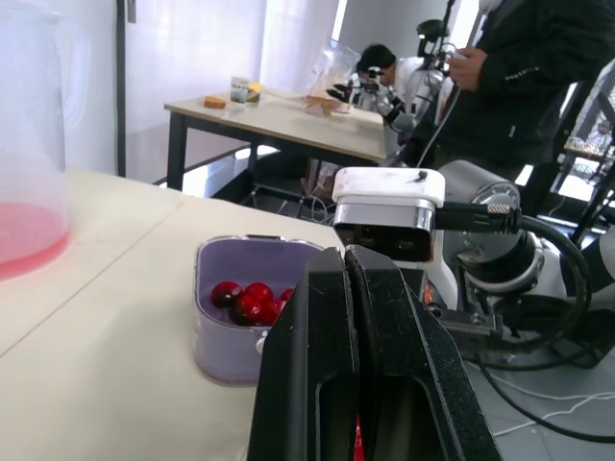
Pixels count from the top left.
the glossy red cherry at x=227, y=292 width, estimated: 2.6 centimetres
